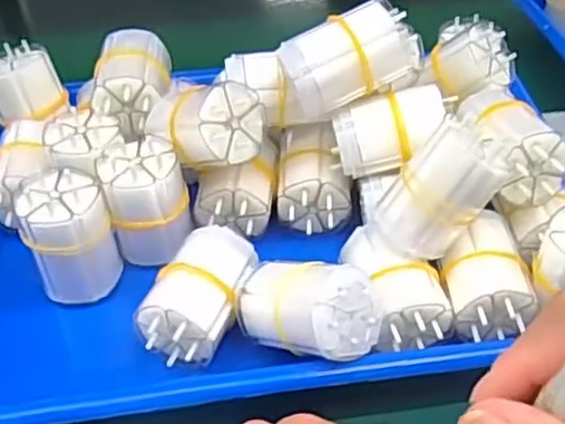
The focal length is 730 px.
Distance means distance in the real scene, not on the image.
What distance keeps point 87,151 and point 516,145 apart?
8.09 inches

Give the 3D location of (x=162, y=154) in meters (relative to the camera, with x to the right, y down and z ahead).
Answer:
(-0.058, -0.027, 0.359)

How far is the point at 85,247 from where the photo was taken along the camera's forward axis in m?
0.346

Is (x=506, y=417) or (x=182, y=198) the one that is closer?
(x=506, y=417)

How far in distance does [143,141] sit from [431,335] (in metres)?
0.167

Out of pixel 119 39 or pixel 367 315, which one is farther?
pixel 119 39

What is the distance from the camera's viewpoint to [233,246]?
0.354 metres

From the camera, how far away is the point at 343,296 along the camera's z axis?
297 millimetres

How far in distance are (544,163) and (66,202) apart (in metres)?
0.220

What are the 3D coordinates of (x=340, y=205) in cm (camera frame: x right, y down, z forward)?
(3.0, -0.3, 37.8)

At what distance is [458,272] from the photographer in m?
0.335

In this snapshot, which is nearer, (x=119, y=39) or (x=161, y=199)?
(x=161, y=199)

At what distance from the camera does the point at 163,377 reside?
332 mm

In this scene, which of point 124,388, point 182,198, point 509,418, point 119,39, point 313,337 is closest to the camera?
point 509,418

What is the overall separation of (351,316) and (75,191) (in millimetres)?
140

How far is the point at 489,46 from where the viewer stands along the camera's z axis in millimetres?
395

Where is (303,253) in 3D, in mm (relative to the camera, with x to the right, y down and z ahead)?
(12, 23, 396)

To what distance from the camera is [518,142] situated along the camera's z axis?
0.327 meters

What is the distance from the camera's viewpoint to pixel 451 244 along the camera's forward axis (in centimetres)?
34.4

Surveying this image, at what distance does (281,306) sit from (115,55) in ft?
0.599

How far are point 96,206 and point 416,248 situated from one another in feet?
0.486

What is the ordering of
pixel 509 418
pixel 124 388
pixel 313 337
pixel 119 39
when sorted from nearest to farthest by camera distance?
pixel 509 418 → pixel 313 337 → pixel 124 388 → pixel 119 39

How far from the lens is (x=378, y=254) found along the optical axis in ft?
1.128
